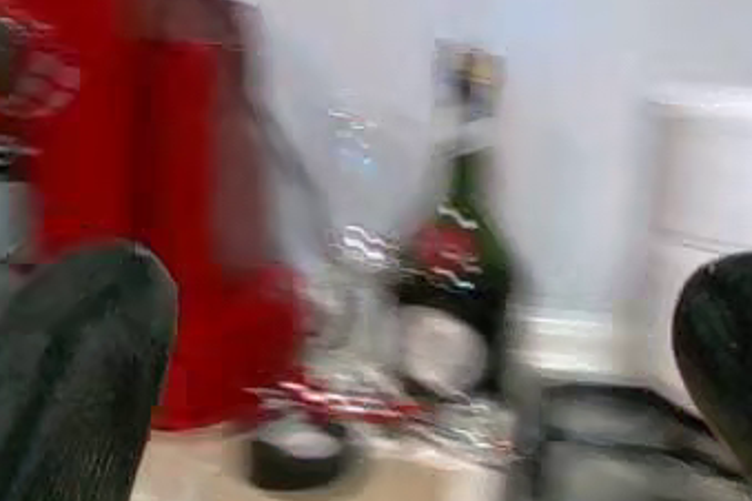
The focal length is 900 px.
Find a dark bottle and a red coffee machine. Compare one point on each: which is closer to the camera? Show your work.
Dark bottle: at (455, 260), depth ≈ 58.8 cm
Red coffee machine: at (94, 67), depth ≈ 52.5 cm
Comparison: 52.5 < 58.8
Closer: red coffee machine
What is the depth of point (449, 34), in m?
0.689
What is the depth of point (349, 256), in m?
0.604
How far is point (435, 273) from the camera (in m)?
0.588
